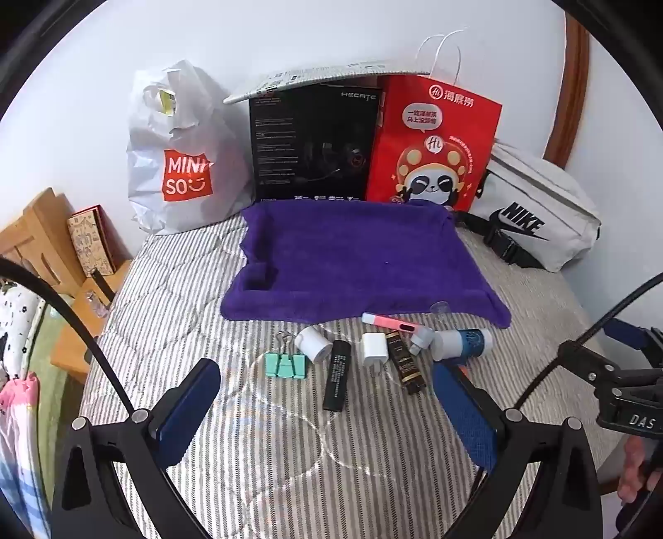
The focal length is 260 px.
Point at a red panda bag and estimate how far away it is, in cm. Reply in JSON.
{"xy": [436, 129], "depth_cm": 35.0}
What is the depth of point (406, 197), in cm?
44.3
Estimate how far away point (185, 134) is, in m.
0.26
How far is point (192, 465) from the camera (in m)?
0.18
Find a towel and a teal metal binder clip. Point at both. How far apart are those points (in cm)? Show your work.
Towel: pixel (321, 261), depth ≈ 37.0 cm
Teal metal binder clip: pixel (286, 363), depth ≈ 26.2 cm
Gap across the image ≈ 12.5 cm
Depth gap = 37.0 − 26.2 = 10.8 cm
Total distance = √(gap across the image² + depth gap²) = √(12.5² + 10.8²) = 16.5 cm
